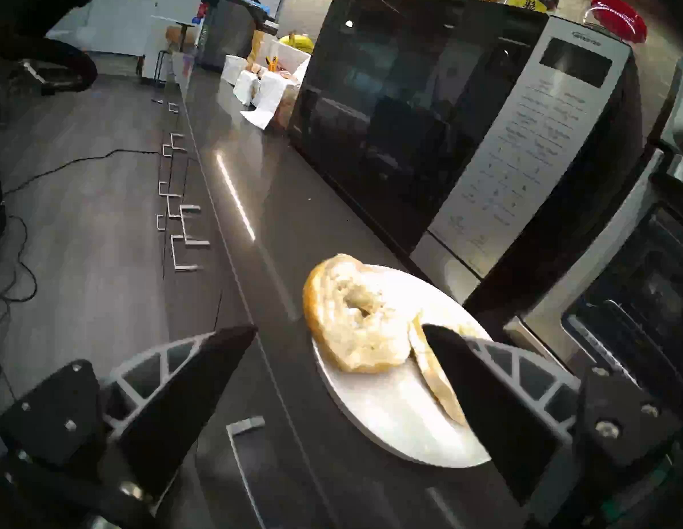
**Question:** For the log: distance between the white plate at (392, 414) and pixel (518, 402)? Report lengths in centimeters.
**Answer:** 12.0 centimeters

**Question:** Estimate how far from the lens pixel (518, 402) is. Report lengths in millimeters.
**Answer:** 63 millimeters

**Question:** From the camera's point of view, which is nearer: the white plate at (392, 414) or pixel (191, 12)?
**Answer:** the white plate at (392, 414)

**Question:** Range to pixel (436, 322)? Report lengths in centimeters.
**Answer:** 23.4 centimeters

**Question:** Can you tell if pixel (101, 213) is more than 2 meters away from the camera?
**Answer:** no

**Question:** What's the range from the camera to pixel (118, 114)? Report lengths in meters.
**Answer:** 2.445 meters

